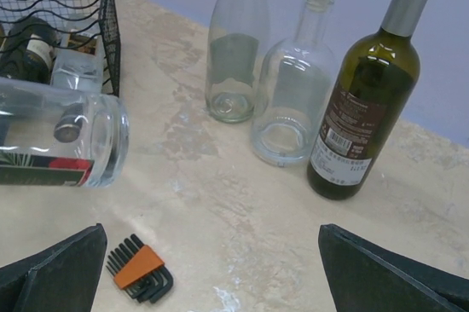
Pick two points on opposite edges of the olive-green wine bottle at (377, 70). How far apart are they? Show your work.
Actual size ≈ 7.0 cm
Edges: (346, 54), (413, 88)
Size in pixels = √((413 − 346)² + (88 − 54)²) = 75 px
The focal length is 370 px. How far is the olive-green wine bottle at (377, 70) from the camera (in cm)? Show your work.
Distance from the camera = focal length × actual size ÷ size in pixels = 370 × 7.0 ÷ 75 = 34.5 cm
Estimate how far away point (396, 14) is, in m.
0.323
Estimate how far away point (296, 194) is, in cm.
47.8
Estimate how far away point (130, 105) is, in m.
0.584
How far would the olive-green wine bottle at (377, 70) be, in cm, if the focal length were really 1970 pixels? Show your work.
Distance from the camera = focal length × actual size ÷ size in pixels = 1970 × 7.0 ÷ 75 = 183.9 cm
